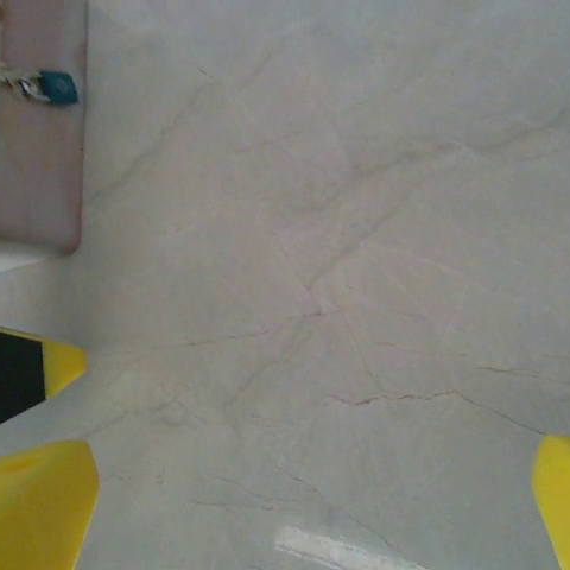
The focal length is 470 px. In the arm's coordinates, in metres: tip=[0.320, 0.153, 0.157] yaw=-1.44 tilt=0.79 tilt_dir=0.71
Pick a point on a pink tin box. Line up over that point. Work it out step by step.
Pink tin box: pixel (38, 154)
Where the gripper would land: (462, 409)
Offset right in the picture ≈ -0.297 m
Offset up in the picture ≈ 0.185 m
Picture right, in the arm's axes = (cos(yaw), sin(yaw)) = (cos(-1.44), sin(-1.44)) = (0.130, -0.991)
Picture up, in the arm's axes = (-sin(yaw), cos(yaw)) = (0.991, 0.130)
Move = offset right × picture right + offset up × picture up = -0.297 × (0.130, -0.991) + 0.185 × (0.991, 0.130) = (0.145, 0.318) m
Goal = tip + move = (0.320, 0.153) + (0.145, 0.318) = (0.465, 0.471) m
Length of the move = √(0.145² + 0.318²) = 0.349 m
Lined up before moving (within 0.02 m)? 0.349 ≥ 0.02, so no
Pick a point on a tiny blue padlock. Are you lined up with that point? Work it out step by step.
Tiny blue padlock: pixel (54, 86)
Where the gripper would land: (462, 409)
Offset right in the picture ≈ -0.292 m
Offset up in the picture ≈ 0.244 m
Picture right, in the arm's axes = (cos(yaw), sin(yaw)) = (cos(-1.44), sin(-1.44)) = (0.130, -0.991)
Picture up, in the arm's axes = (-sin(yaw), cos(yaw)) = (0.991, 0.130)
Move = offset right × picture right + offset up × picture up = -0.292 × (0.130, -0.991) + 0.244 × (0.991, 0.130) = (0.204, 0.321) m
Goal = tip + move = (0.320, 0.153) + (0.204, 0.321) = (0.524, 0.474) m
Length of the move = √(0.204² + 0.321²) = 0.380 m
Lined up (within 0.02 m)? 0.380 ≥ 0.02, so no
